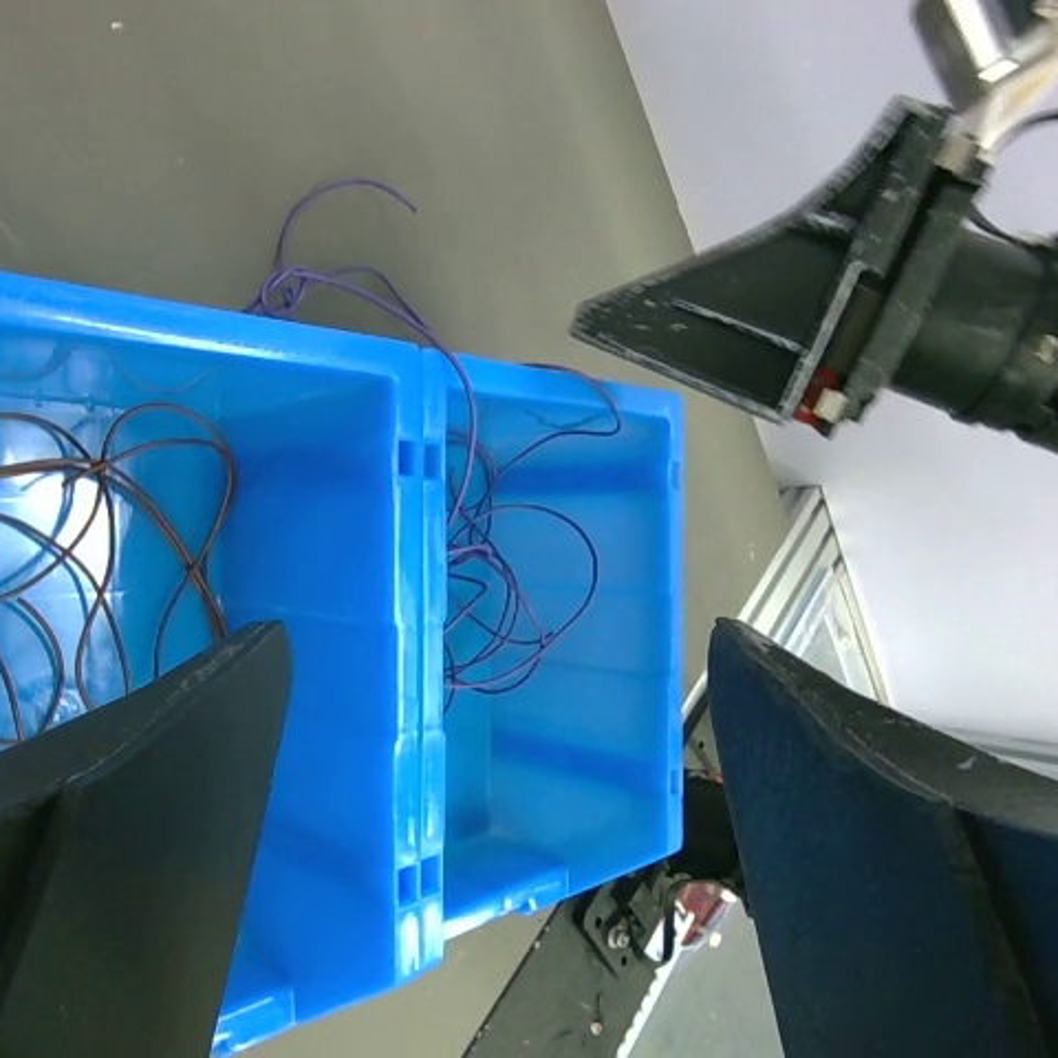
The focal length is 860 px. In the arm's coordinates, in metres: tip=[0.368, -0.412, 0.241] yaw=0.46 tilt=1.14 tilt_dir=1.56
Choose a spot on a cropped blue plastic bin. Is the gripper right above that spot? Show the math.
Cropped blue plastic bin: at (327, 413)
Going straight down, the gripper lands at: (71, 617)
Error right in the picture ≈ 0.054 m
Error up in the picture ≈ 0.068 m
Picture right, in the arm's axes = (cos(yaw), sin(yaw)) = (cos(0.46), sin(0.46)) = (0.896, 0.444)
Picture up, in the arm's axes = (-sin(yaw), cos(yaw)) = (-0.444, 0.896)
Move = error right × picture right + error up × picture up = 0.054 × (0.896, 0.444) + 0.068 × (-0.444, 0.896) = (0.018, 0.085) m
New position = tip + move = (0.368, -0.412) + (0.018, 0.085) = (0.386, -0.327) m
Distance to move = √(0.018² + 0.085²) = 0.087 m
Lined up (within 0.02 m)? 0.087 ≥ 0.02, so no
